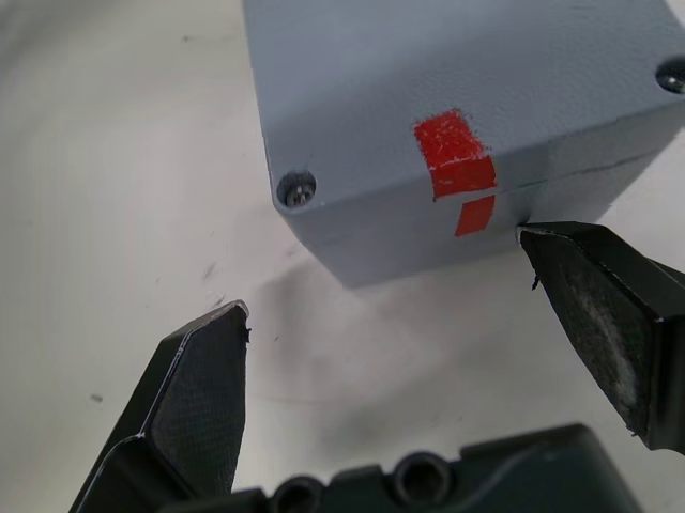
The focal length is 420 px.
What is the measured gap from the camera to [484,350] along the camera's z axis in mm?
111

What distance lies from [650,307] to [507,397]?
54 mm

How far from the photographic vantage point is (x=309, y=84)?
0.080 metres

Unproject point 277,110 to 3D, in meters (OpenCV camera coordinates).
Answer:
(-0.012, -0.027, 0.080)

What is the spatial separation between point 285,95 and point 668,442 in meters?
0.088

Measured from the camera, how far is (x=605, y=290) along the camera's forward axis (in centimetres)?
7.0

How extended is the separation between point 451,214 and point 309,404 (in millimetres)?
64

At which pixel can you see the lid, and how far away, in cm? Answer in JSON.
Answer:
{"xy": [460, 75], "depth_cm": 7.4}

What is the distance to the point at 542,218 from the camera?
0.316 feet

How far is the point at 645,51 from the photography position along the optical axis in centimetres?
6.9

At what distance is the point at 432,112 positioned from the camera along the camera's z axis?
7.3 centimetres

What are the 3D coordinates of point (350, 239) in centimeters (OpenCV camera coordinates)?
(0.1, -0.3, 8.6)

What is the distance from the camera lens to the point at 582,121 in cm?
6.7

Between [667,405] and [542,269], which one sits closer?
[667,405]

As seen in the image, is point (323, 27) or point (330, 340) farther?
point (330, 340)

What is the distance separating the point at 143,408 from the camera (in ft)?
0.217
